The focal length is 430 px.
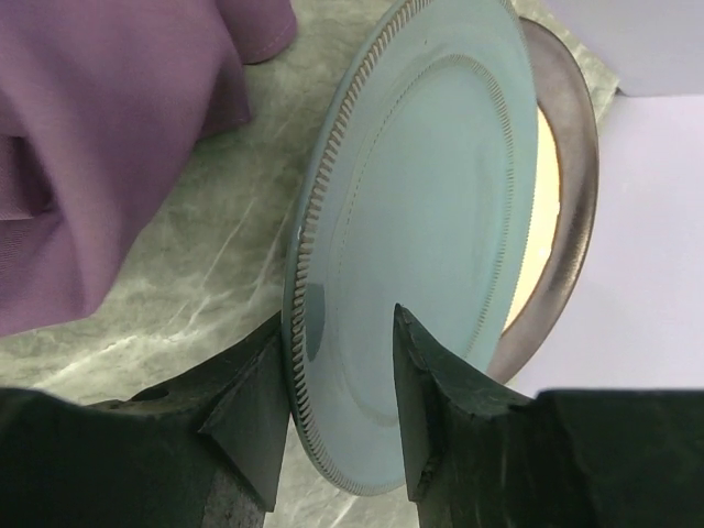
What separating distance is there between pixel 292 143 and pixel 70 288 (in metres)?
0.107

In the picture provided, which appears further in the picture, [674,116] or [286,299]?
[674,116]

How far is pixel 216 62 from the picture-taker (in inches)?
4.31

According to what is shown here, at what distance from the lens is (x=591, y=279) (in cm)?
36.4

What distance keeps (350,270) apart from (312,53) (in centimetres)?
9.7

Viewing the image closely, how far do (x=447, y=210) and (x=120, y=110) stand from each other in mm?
136

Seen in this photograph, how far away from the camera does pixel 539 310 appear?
30.9 cm

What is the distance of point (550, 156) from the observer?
0.889 feet

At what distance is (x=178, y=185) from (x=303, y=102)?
0.063m

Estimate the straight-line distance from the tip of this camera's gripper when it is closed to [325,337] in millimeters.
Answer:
13

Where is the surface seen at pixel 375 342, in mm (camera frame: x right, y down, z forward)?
(6, 33, 176)

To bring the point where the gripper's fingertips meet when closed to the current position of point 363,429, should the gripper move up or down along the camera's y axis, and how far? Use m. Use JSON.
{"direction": "down", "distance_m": 0.046}

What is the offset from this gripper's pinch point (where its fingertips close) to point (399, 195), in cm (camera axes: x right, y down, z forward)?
(2.0, -4.4, 1.8)

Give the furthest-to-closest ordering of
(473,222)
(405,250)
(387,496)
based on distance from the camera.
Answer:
1. (387,496)
2. (473,222)
3. (405,250)

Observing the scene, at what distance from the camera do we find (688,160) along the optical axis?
0.322 m

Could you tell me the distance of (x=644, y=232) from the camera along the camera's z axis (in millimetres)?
338

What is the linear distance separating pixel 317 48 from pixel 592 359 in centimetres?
32.1

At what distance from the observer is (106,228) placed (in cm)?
10.2

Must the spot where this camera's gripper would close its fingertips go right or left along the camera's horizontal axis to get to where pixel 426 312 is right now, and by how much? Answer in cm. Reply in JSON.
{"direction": "right", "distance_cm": 3.6}

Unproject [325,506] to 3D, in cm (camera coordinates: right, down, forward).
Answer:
(-2.3, 15.6, 27.4)

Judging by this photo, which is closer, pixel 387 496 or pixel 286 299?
pixel 286 299

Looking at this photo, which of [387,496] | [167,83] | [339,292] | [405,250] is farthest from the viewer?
[387,496]

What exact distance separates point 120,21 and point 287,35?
3.56 inches

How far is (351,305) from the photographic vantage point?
158mm

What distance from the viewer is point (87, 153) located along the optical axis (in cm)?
8.8

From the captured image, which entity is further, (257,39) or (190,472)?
(257,39)

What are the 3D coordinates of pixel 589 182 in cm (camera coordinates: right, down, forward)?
(15.0, -5.3, 28.3)
